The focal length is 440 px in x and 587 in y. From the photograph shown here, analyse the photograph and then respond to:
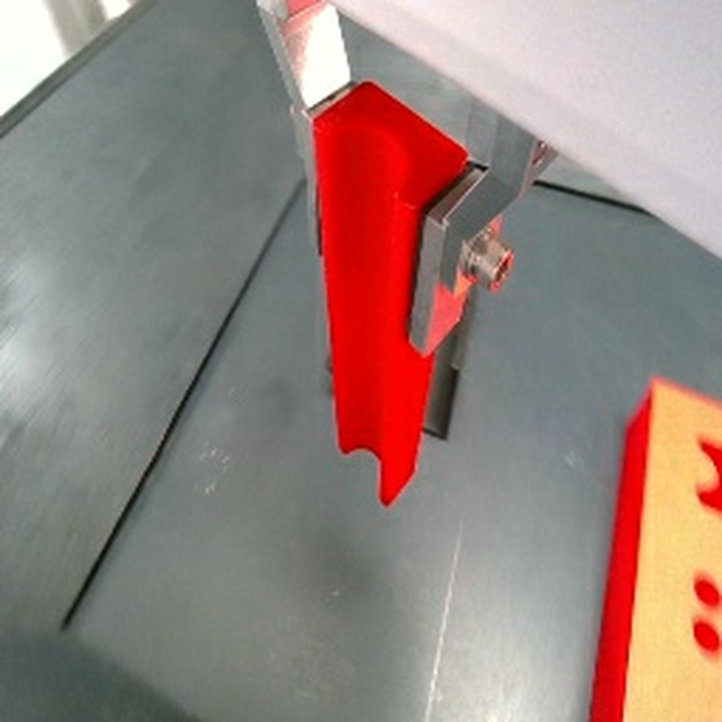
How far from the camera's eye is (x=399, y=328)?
0.15m

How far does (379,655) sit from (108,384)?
258 mm

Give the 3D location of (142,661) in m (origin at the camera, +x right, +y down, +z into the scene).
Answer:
(-0.144, 0.153, 0.300)

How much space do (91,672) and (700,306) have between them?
1.837ft

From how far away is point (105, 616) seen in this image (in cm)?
31.4

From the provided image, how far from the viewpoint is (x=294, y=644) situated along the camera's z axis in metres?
0.30

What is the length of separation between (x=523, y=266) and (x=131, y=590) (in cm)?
41.8

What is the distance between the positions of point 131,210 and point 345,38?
33.4 centimetres

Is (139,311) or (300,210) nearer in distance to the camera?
(139,311)

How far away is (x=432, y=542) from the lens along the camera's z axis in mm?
330

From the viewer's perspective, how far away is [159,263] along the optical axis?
396mm

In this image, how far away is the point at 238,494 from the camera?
0.35 m

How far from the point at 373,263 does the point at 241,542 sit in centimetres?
24.1

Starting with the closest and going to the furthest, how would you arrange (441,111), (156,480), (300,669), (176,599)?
(300,669) → (176,599) → (156,480) → (441,111)

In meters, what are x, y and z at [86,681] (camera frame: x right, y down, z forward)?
(-0.168, 0.150, 0.275)

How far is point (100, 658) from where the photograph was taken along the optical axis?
0.29 metres

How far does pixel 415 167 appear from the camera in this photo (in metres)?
0.12

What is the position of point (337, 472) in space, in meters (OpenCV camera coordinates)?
(-0.013, 0.066, 0.360)

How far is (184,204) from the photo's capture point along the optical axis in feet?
1.39

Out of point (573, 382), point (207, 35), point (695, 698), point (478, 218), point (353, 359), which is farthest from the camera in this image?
point (207, 35)

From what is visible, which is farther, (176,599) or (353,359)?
(176,599)

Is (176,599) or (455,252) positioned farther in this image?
(176,599)

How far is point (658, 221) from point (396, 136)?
48.7 cm
